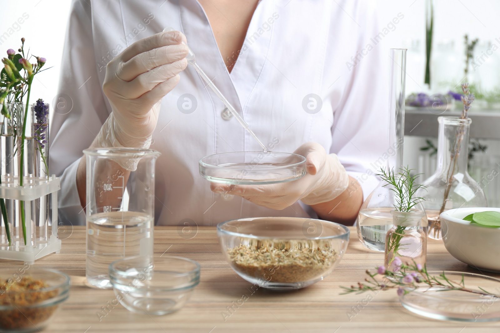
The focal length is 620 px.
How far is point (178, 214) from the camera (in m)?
0.78
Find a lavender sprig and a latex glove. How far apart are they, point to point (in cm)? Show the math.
Lavender sprig: pixel (458, 142), depth ≈ 66.1 cm
Latex glove: pixel (303, 188), depth ≈ 64.0 cm
Gap across the image ≈ 17.3 cm
Depth gap = 66.1 - 64.0 = 2.1 cm
Straight-line distance = sqrt(gap across the image^2 + depth gap^2) = sqrt(17.3^2 + 2.1^2) = 17.4 cm
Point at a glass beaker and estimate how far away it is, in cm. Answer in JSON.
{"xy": [117, 208], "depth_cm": 52.2}
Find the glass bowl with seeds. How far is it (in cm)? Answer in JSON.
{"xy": [283, 250], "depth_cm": 52.0}
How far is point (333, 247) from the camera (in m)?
0.52
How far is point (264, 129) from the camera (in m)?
0.77
